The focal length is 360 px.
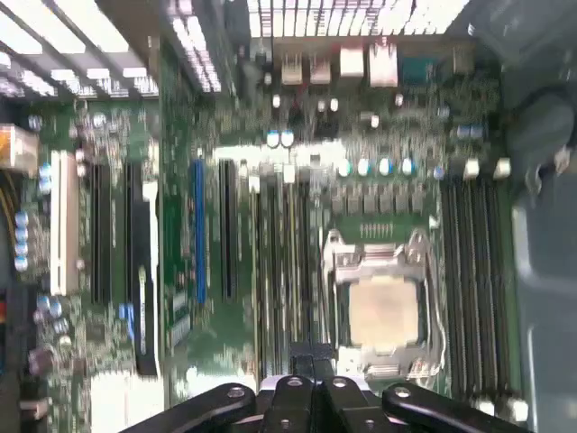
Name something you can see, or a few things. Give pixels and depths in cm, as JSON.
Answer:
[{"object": "socket", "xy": [383, 308], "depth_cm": 22.3}]

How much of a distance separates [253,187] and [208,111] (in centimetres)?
6.5

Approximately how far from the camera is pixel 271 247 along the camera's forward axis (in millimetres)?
229

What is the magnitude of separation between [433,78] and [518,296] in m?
0.15

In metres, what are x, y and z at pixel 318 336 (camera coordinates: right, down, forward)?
(0.020, 0.073, 0.226)

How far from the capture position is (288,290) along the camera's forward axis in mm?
227

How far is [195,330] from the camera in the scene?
0.743ft

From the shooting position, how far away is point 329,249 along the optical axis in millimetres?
230

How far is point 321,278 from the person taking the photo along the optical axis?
228 millimetres

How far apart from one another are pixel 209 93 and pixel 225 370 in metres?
0.18

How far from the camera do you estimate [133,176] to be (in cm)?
22.7

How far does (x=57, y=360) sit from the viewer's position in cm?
22.3

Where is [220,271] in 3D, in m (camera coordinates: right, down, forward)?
(-0.043, 0.032, 0.229)

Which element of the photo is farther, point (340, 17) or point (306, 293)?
point (306, 293)

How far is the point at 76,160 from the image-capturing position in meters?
0.22

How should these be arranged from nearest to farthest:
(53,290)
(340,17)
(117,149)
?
(340,17), (53,290), (117,149)

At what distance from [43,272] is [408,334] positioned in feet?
0.76

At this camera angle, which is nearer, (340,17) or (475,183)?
(340,17)
